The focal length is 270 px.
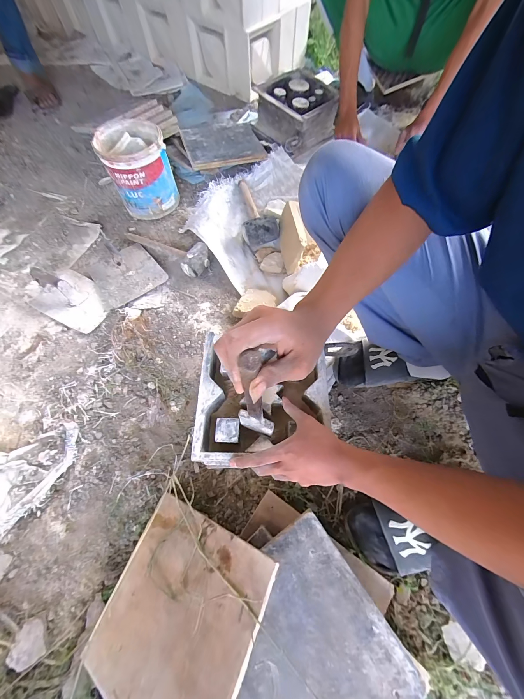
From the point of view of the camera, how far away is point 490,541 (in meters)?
0.21

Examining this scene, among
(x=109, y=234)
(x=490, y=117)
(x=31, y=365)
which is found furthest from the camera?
(x=109, y=234)

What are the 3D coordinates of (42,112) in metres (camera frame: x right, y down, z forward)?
(-0.848, -0.916, 1.038)

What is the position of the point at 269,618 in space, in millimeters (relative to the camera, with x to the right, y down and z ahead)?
(12, 391, 391)

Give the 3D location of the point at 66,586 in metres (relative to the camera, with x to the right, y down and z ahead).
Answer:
(-0.336, 0.407, 0.463)

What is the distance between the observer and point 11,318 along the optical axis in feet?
2.32

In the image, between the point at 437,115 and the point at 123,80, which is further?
the point at 123,80

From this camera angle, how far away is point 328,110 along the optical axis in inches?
38.50

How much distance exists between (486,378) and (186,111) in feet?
4.25

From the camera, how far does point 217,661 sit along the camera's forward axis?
0.34m

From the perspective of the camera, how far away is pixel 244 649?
0.34 meters

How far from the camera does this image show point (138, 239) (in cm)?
80.0

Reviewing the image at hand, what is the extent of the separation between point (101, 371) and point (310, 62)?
1.70 metres

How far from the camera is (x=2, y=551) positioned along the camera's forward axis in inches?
18.97

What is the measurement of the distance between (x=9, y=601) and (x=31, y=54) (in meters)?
1.63

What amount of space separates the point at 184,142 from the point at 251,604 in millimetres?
1189

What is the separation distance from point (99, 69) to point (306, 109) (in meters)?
0.84

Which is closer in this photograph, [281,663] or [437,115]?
[437,115]

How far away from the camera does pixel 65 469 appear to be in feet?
1.76

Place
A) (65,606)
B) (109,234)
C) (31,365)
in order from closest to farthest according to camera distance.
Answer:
(65,606)
(31,365)
(109,234)

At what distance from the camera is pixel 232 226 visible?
0.82 meters

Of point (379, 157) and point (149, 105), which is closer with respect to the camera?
point (379, 157)
